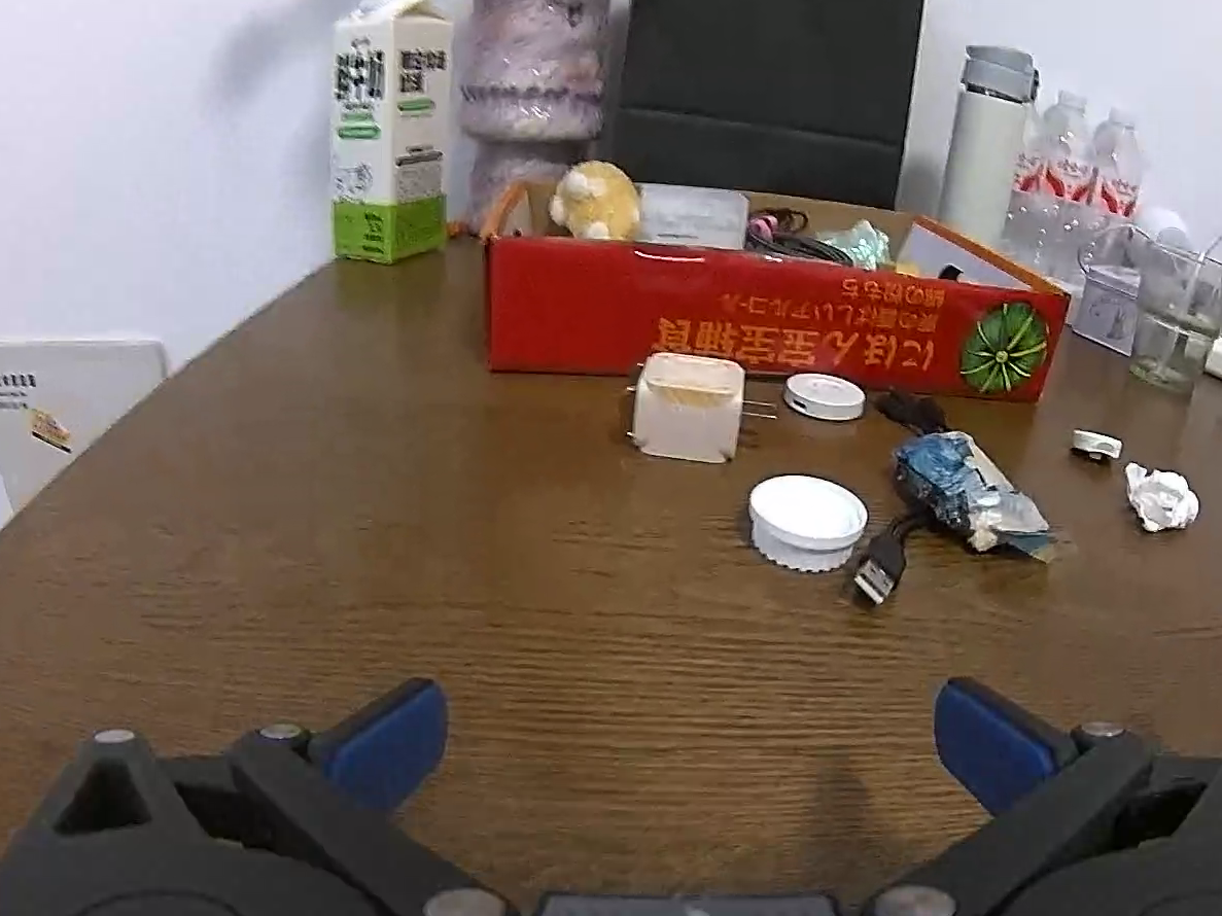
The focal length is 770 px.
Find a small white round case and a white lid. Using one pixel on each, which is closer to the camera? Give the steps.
Small white round case: pixel (825, 394), depth ≈ 37.9 cm
White lid: pixel (805, 522), depth ≈ 25.9 cm
Compare the depths: 25.9 < 37.9
Closer to the camera: white lid
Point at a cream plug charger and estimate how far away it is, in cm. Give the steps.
Pixel: (688, 404)
Opposite edges: (635, 400), (741, 414)
Size in the image = sqrt((741 - 635)^2 + (414 - 400)^2) = 107 px
True size ≈ 4.3 cm
Distance = focal length * true size / size in the image = 770 * 4.3 / 107 = 30.9 cm
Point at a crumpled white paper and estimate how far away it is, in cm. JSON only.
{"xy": [1160, 496], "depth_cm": 31.2}
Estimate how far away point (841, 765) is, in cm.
18.8
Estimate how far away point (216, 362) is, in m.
0.370
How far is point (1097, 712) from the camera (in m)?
0.211
